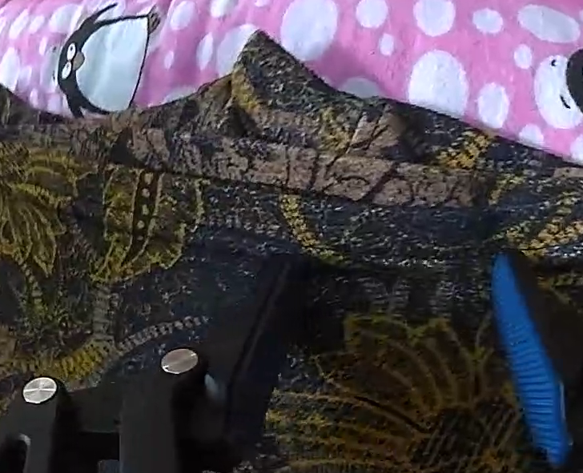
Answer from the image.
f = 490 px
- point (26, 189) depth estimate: 15.4 centimetres.
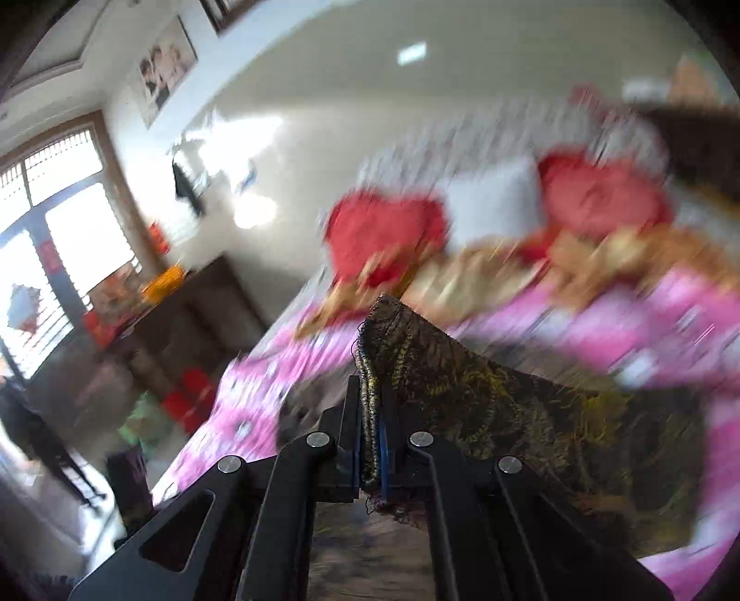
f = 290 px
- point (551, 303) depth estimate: 31.5 centimetres.
